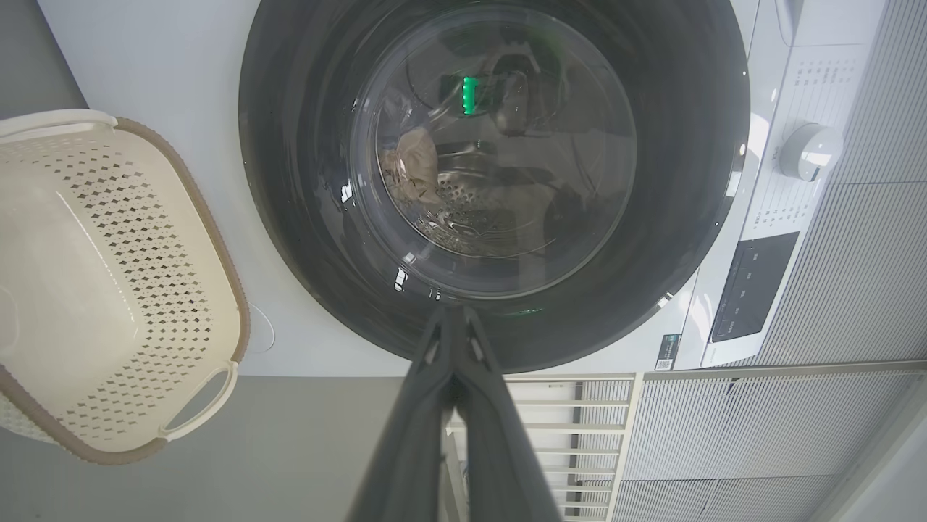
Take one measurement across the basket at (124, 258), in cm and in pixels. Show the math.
True size ~ 30.1 cm
Edges: (124, 119), (124, 462)
Apparent size = 462 - 119 = 343 px
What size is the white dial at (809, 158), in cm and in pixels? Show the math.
True size ~ 5.4 cm
Edges: (803, 180), (819, 124)
Apparent size = sqrt((819 - 803)**2 + (180 - 124)**2) = 58 px
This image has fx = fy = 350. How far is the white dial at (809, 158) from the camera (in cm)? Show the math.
Distance from the camera = focal length * true size / apparent size = 350 * 5.4 / 58 = 32.6 cm
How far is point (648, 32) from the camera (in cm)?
27.1
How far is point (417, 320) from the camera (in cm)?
40.3
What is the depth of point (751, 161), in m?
0.333
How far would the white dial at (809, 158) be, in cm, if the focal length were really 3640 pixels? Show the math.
Distance from the camera = focal length * true size / apparent size = 3640 * 5.4 / 58 = 338.9 cm
